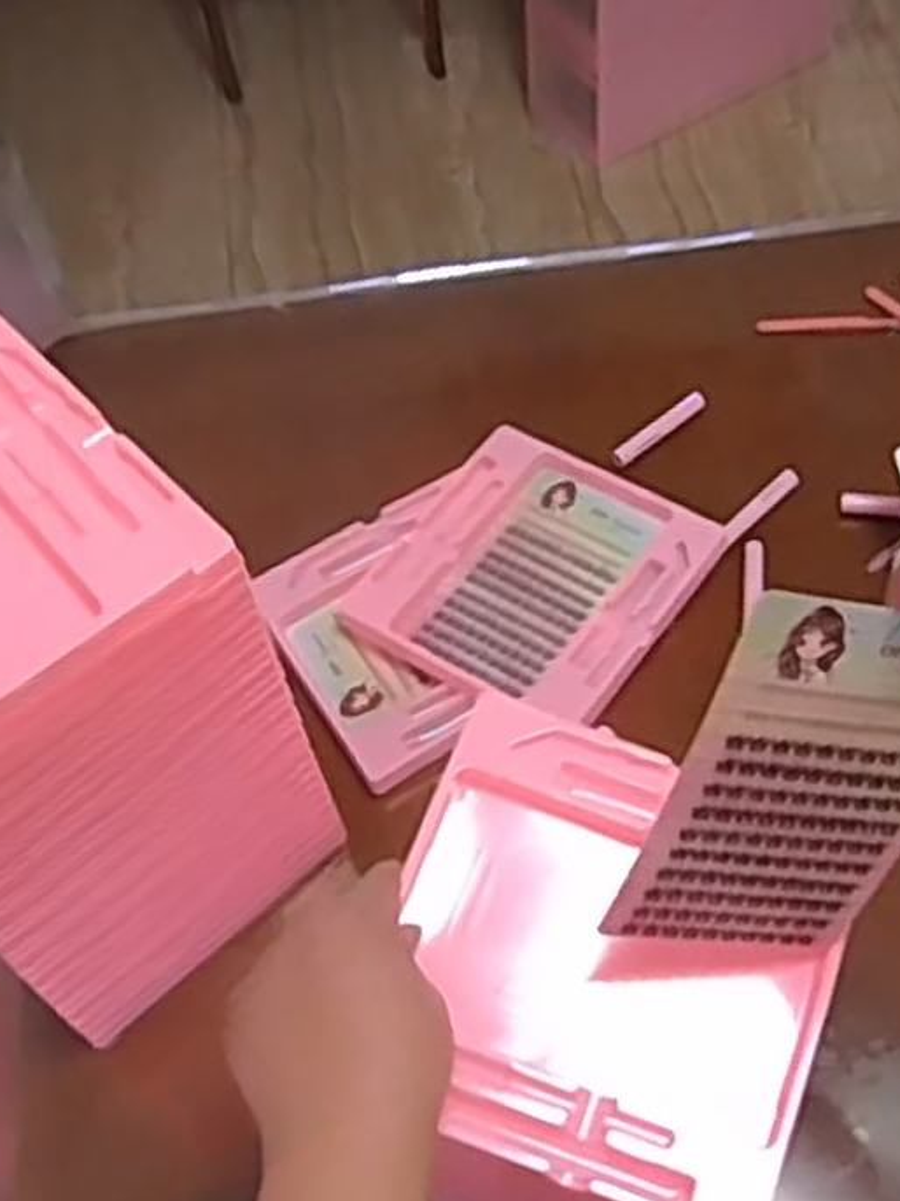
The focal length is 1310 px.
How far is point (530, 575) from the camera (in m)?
0.864
